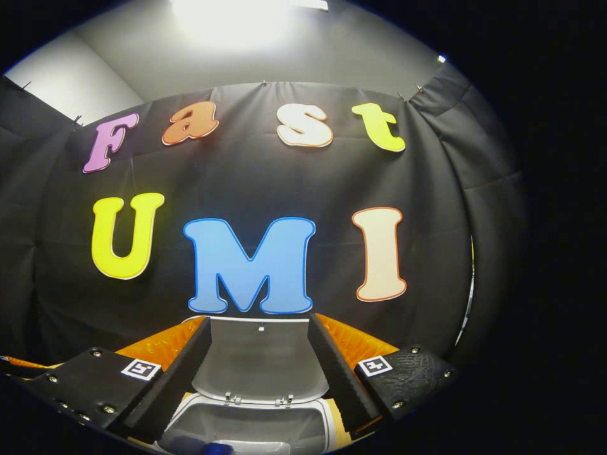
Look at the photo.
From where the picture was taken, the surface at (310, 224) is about 20.7 inches away.
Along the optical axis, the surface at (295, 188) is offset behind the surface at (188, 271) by 3.7 inches.
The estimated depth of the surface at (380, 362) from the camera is 2.7 inches.
